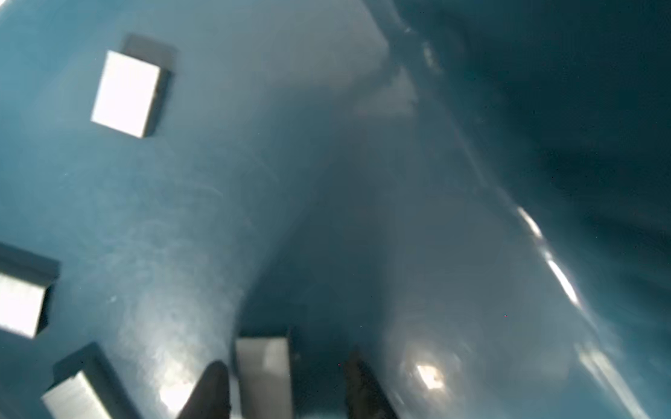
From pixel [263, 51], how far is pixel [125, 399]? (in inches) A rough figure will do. ~3 inches
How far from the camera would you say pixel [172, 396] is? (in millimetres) ~103 millimetres
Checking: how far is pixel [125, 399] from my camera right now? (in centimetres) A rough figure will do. ~10 centimetres
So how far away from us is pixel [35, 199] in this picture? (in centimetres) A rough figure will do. ~9 centimetres
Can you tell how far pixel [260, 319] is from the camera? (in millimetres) ~101 millimetres
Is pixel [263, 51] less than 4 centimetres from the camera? no
